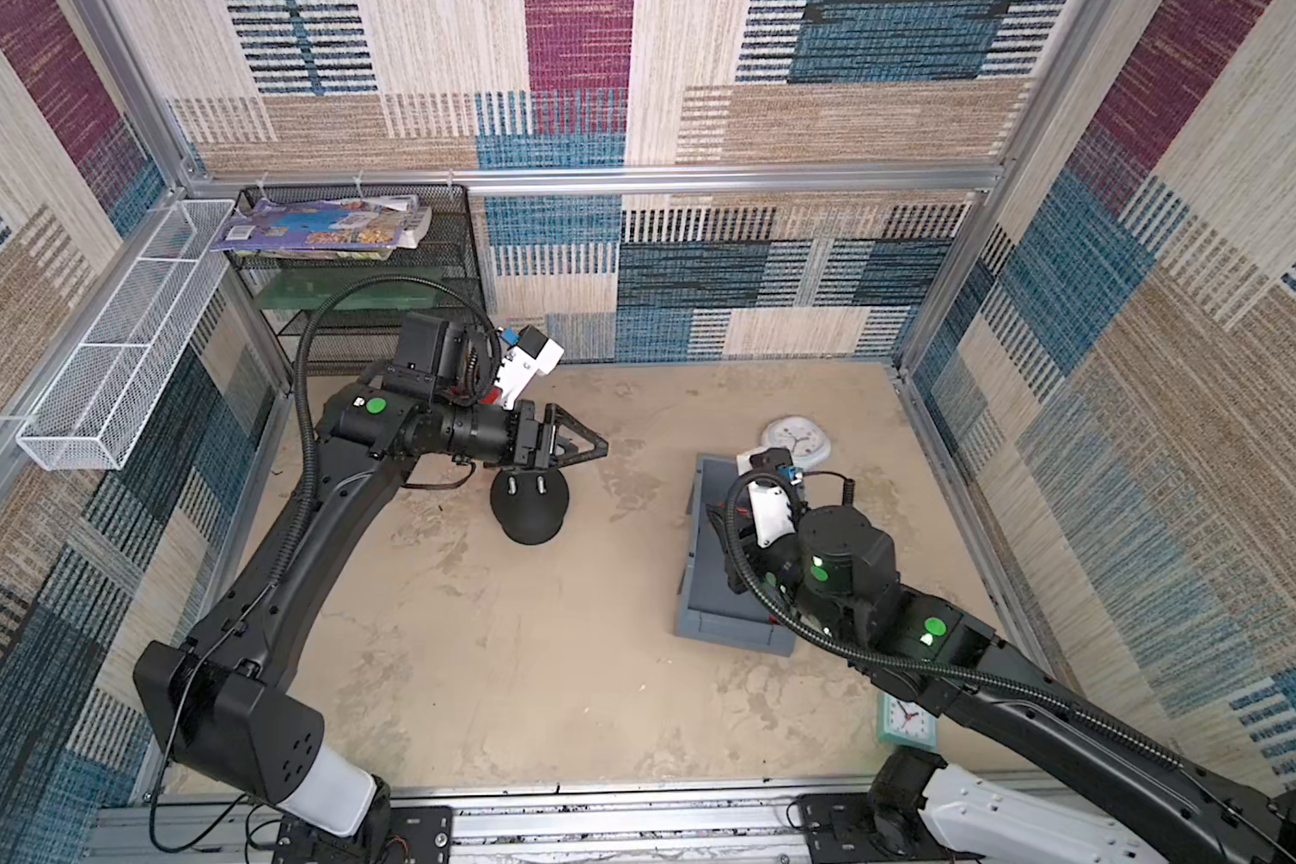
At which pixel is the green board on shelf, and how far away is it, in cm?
(309, 288), 100.0 cm
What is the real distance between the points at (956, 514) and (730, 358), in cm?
47.3
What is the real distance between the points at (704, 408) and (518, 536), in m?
0.42
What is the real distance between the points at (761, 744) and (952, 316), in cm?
79.3
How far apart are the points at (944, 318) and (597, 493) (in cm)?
69.6
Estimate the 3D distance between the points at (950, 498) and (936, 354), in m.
0.28
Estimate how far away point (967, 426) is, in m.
1.10
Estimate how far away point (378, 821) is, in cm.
66.3
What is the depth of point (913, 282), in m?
1.14
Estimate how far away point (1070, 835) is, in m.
0.54
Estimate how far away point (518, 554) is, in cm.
99.6
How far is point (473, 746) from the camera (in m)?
0.82
